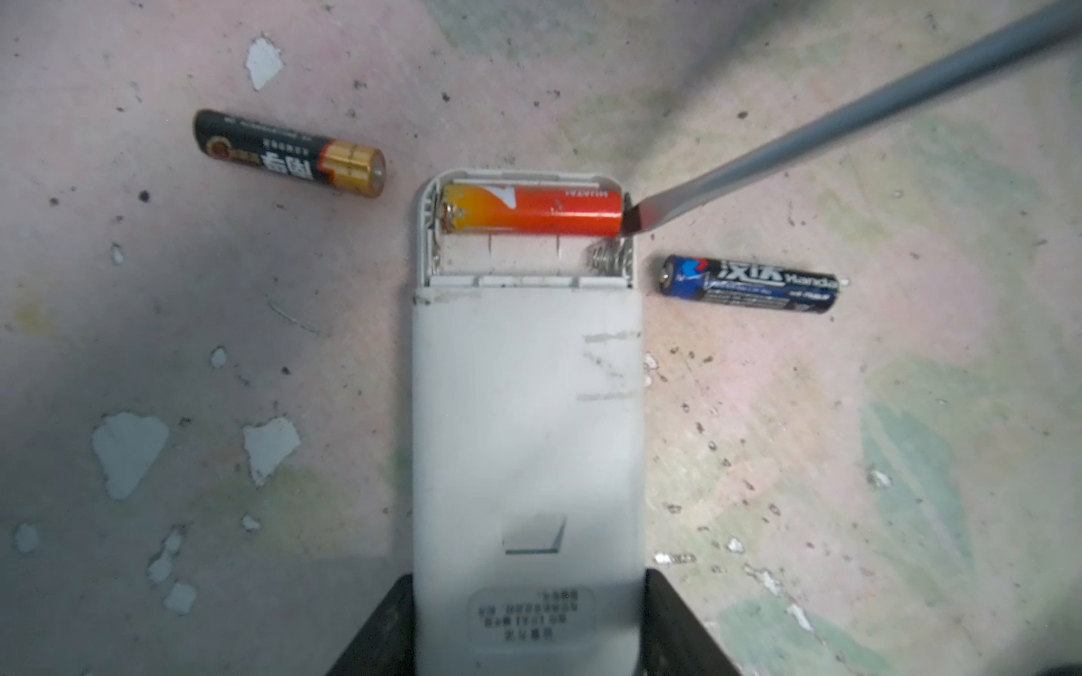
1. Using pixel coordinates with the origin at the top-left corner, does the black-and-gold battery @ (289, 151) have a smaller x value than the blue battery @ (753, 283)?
Yes.
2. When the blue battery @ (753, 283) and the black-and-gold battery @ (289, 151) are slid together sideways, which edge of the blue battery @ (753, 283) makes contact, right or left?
Left.
